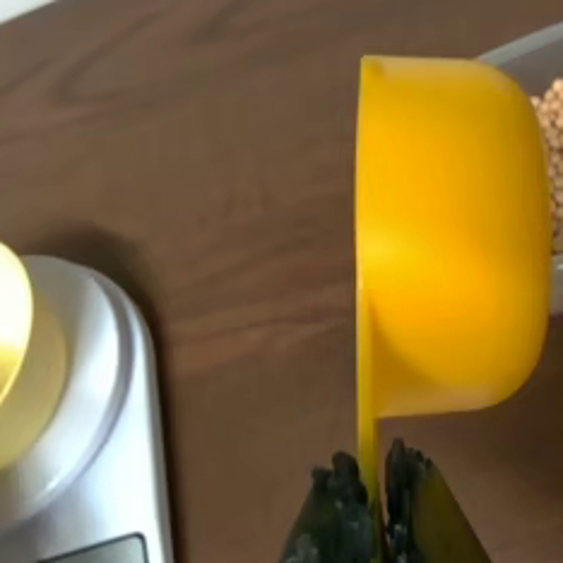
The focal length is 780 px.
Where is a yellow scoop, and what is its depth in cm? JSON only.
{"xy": [451, 224], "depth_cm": 9.6}
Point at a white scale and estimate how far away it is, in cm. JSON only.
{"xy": [56, 528], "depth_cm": 33.5}
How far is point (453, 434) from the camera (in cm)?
33.4
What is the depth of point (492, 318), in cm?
9.7
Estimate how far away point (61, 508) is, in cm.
33.8
